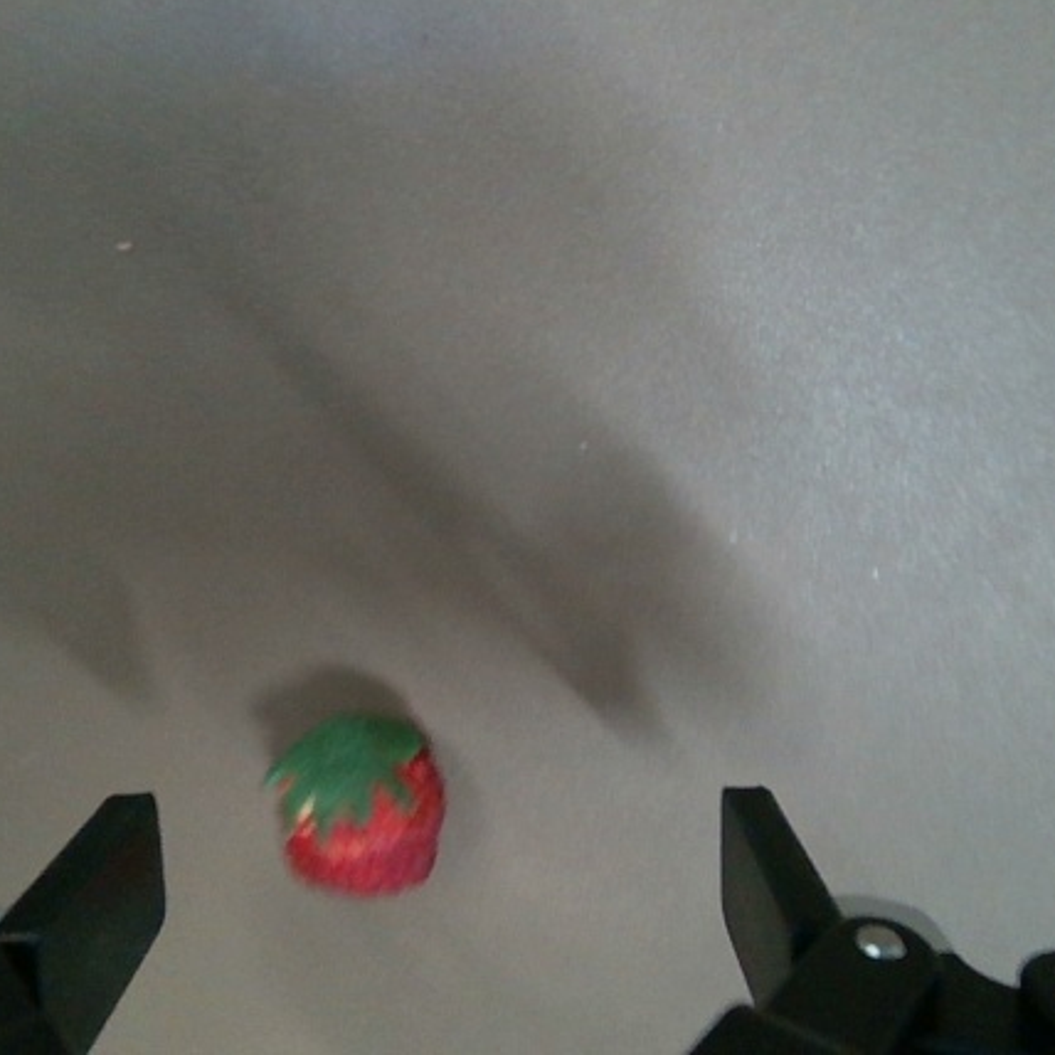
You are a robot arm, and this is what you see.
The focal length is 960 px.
(1) How far is the strawberry located at (361, 785) from me, looking through this camera? Reply in plain English.
Solution: Somewhere near 17 cm.
(2) Tell me how wide the strawberry located at (361, 785) is. Reply in plain English.
Solution: The strawberry located at (361, 785): about 3 cm.
